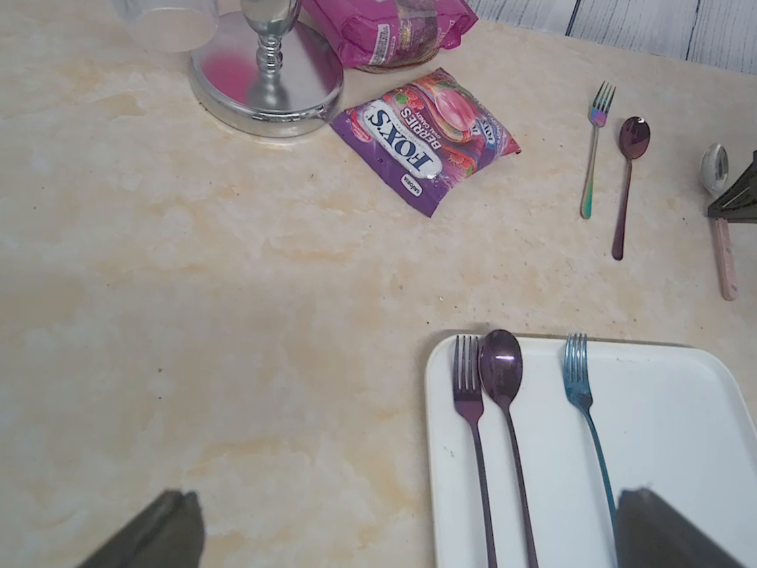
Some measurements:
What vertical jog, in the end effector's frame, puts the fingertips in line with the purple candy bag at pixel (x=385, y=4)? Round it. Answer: The TCP, moving up or down in the end effector's frame to center on the purple candy bag at pixel (x=385, y=4), needs to go 9 centimetres up.
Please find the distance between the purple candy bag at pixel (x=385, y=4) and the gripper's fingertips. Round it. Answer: Right now, the purple candy bag at pixel (x=385, y=4) is 42 centimetres from the gripper tips.
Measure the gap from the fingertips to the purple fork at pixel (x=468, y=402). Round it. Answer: Distance from the claw tips to the purple fork at pixel (x=468, y=402) is estimated at 25 centimetres.
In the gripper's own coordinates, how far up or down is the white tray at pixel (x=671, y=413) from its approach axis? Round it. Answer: The gripper's vertical error to the white tray at pixel (x=671, y=413), expressed in its own frame, is 21 centimetres down.
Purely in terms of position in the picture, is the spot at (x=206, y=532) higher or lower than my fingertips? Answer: The spot at (x=206, y=532) is lower in the picture.
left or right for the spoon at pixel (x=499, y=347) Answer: Relative to my fingers, the spoon at pixel (x=499, y=347) is on my right.
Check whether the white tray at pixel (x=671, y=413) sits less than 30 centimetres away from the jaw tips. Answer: No
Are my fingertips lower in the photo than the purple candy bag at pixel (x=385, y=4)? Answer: Yes.
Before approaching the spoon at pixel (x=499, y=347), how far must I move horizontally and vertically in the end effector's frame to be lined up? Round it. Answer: Aligning the claw with the spoon at pixel (x=499, y=347) in the gripper frame takes 9 centimetres right and 13 centimetres down.
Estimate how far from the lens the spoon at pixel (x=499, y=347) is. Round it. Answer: The distance between the lens and the spoon at pixel (x=499, y=347) is 34 centimetres.
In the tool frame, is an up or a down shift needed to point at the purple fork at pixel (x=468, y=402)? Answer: For pointing at the purple fork at pixel (x=468, y=402), the required vertical shift in the gripper's frame is down.
